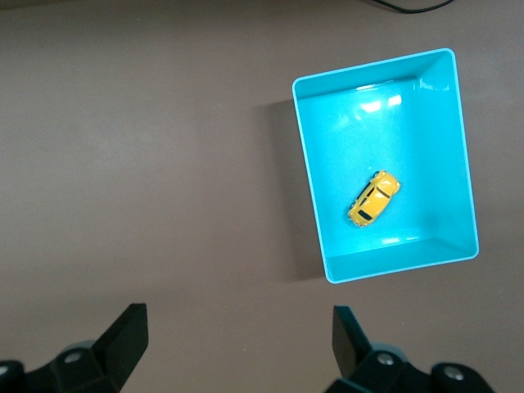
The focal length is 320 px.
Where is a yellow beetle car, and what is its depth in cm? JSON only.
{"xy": [373, 200], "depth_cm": 55.1}
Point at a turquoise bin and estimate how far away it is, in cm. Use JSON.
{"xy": [388, 115], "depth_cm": 56.7}
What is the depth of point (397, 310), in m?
0.61
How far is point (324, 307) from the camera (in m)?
0.61
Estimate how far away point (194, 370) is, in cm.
62.9
